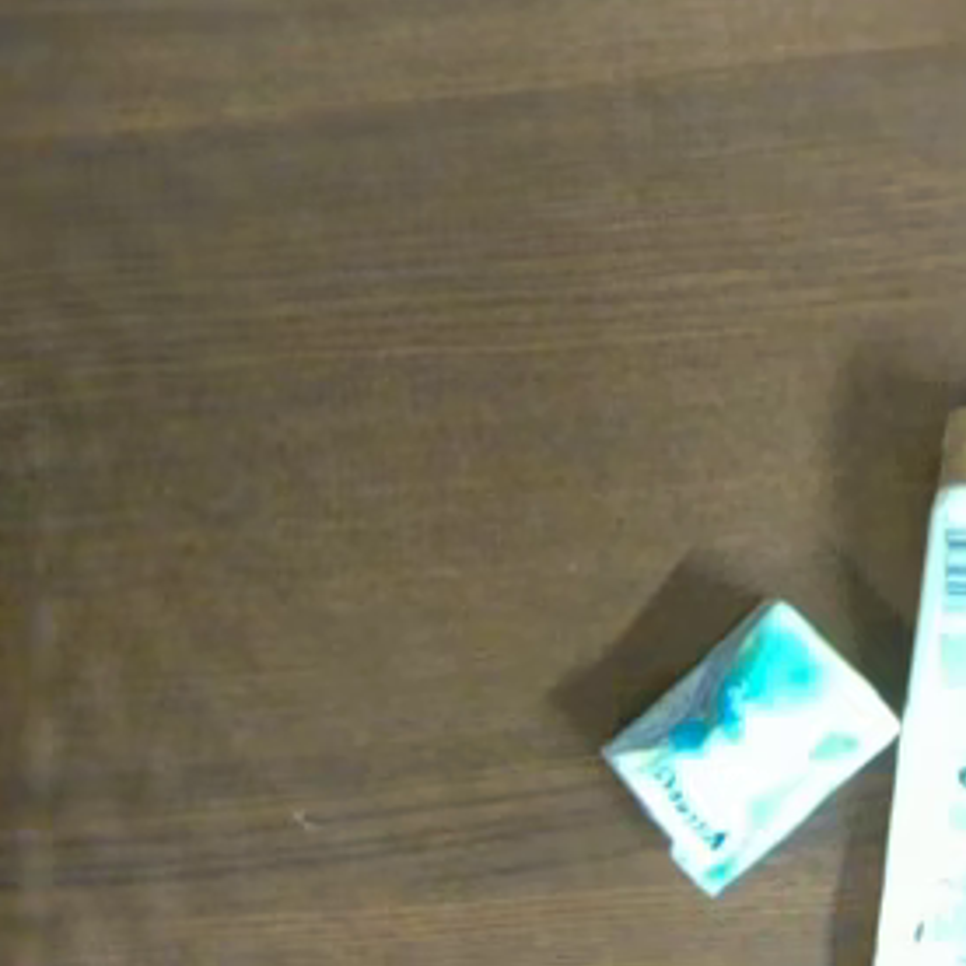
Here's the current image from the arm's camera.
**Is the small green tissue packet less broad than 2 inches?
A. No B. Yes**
A

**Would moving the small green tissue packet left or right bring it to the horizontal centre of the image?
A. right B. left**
B

